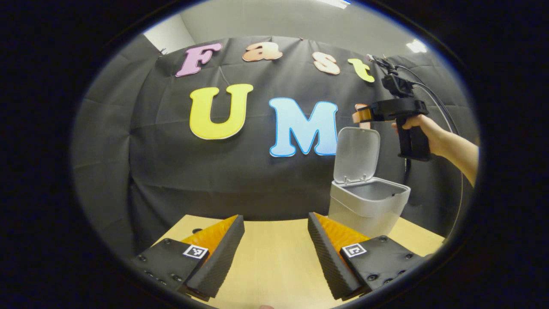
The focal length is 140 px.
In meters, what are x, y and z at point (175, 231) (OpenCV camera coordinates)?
(-0.489, 0.414, 0.466)

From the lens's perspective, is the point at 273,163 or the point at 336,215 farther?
the point at 273,163

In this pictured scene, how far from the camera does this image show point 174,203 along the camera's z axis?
25.20 inches

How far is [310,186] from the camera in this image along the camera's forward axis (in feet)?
2.320

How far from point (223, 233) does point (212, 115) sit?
2.284 ft

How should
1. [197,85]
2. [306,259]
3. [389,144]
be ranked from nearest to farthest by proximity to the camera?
1. [306,259]
2. [197,85]
3. [389,144]

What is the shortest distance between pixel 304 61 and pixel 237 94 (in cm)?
52.8

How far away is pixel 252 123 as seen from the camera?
0.664m

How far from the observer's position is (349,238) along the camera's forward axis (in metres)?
0.081

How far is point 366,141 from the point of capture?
0.430 metres

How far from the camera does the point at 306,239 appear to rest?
19.88 inches

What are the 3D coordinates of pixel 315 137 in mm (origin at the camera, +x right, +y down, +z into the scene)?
(228, -130, 701)

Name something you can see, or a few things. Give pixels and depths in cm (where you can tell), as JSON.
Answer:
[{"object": "cable", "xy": [433, 92]}, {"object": "wooden table", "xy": [274, 257], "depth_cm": 39.2}, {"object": "grey desktop bin", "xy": [369, 208], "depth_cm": 25.8}, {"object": "black cloth wall", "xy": [171, 150], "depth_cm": 61.6}]

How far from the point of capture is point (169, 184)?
627 mm

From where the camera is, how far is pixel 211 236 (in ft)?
0.297

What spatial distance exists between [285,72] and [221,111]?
0.463 m

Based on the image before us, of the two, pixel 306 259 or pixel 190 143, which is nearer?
pixel 306 259

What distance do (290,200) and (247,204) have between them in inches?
9.12
